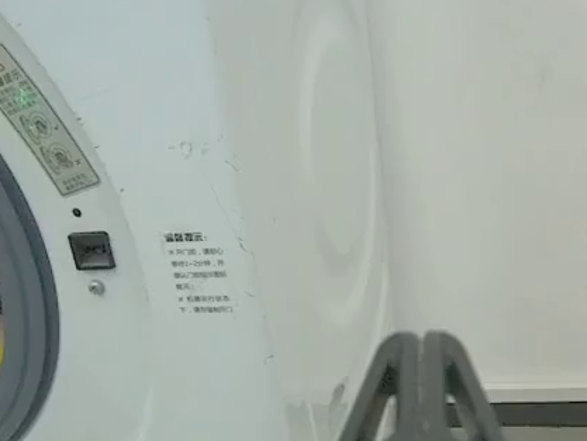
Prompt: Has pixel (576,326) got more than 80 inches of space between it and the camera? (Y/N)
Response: N

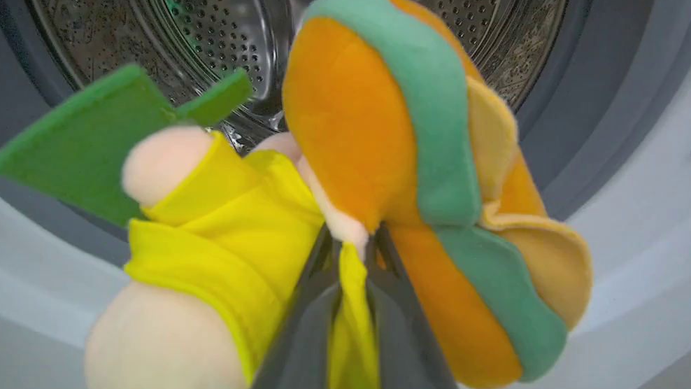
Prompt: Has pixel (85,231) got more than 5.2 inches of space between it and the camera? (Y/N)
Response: Y

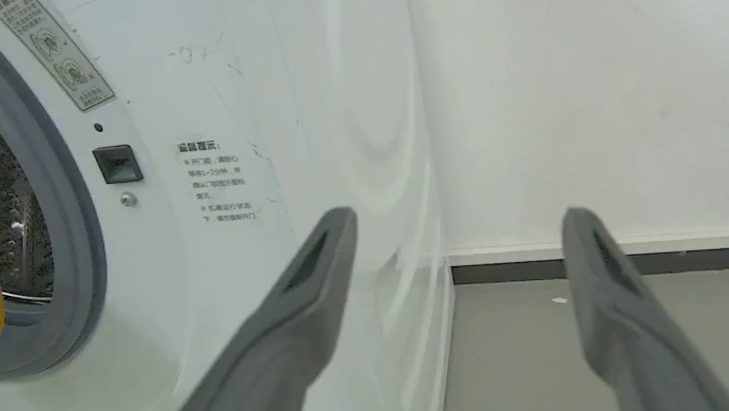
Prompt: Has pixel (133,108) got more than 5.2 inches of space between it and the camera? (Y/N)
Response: Y

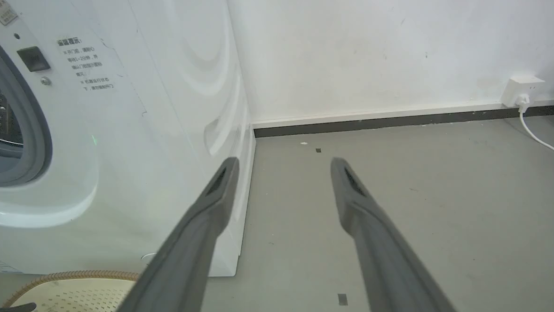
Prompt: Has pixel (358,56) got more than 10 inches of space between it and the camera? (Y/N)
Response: Y

